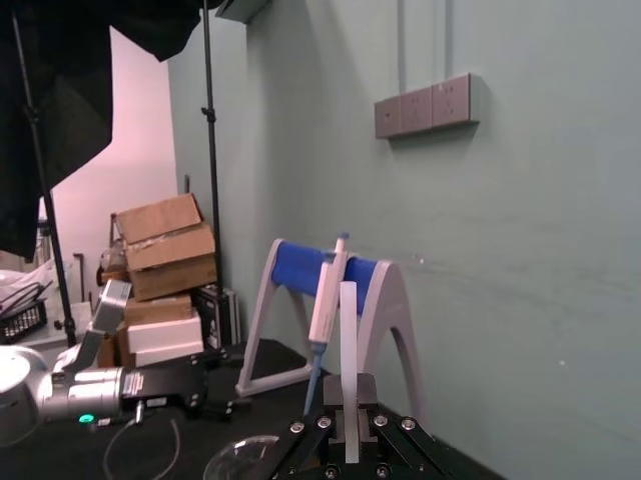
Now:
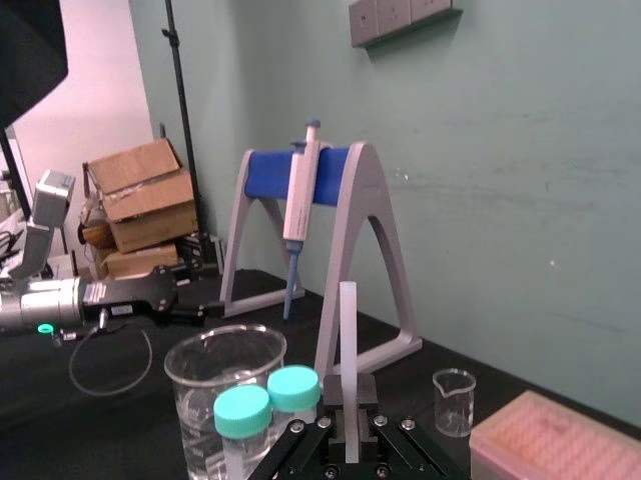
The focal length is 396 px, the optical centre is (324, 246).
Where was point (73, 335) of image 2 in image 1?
[107, 421]
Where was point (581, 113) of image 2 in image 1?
[589, 228]
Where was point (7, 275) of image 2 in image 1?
[61, 370]
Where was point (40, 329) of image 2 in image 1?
[82, 419]
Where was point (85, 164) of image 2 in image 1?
[113, 214]
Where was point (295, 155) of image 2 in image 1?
[325, 264]
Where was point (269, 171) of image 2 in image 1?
[297, 264]
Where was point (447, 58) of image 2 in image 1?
[464, 160]
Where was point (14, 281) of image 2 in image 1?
[65, 374]
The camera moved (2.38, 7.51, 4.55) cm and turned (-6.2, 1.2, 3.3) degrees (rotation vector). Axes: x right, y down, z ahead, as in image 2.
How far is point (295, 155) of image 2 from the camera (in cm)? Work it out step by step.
Match in image 1: (325, 264)
Lens distortion: small
Corrected for the turn = (325, 264) rotated by (6.2, -1.2, -3.3) degrees = (316, 221)
Parallax in y = 221 - 155 = 66 px
Pixels from centre = 221 - 246 = -25 px
Depth = (focal length × move down - pixels from centre × move ahead) / parallax = (396 × 7.51 - (-25) × 4.55) / 66 = (2973.96 - (-113.75)) / 66 = 3087.71 / 66 = 46.8 cm
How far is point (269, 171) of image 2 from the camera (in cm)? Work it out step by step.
Match in image 1: (297, 264)
Lens distortion: small
Corrected for the turn = (297, 264) rotated by (6.2, -1.2, -3.3) degrees = (288, 223)
Parallax in y = 223 - 171 = 52 px
Pixels from centre = 223 - 246 = -23 px
Depth = (focal length × move down - pixels from centre × move ahead) / parallax = (396 × 7.51 - (-23) × 4.55) / 52 = (2973.96 - (-104.65)) / 52 = 3078.61 / 52 = 59.2 cm
